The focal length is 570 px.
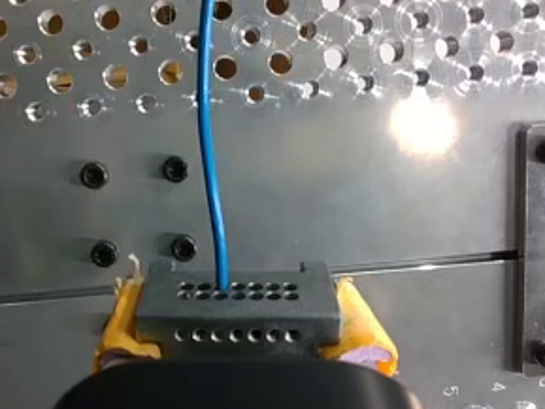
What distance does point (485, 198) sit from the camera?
0.738 ft

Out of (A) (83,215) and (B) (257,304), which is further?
(A) (83,215)

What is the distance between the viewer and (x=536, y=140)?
8.61 inches

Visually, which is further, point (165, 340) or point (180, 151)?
point (180, 151)

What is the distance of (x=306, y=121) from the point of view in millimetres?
213

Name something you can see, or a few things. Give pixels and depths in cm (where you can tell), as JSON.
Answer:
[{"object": "blue cable", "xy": [208, 123]}, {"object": "connector", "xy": [236, 300], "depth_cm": 11.5}]

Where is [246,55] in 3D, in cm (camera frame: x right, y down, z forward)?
(-1.0, -5.4, 20.7)

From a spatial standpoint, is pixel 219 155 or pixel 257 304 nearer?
pixel 257 304

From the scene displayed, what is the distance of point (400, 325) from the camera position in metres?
0.231

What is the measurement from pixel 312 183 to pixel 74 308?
0.343ft

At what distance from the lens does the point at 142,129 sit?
0.682 ft

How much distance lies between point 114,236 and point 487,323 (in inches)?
5.99

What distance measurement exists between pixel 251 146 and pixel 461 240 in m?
0.089

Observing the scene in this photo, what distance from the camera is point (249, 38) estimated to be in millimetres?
207

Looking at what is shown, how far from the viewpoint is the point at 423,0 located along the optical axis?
21.0cm

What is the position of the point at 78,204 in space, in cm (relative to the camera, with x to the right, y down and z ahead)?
(-7.3, 0.0, 21.0)

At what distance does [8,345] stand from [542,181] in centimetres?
21.4

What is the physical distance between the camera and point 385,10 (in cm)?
20.9
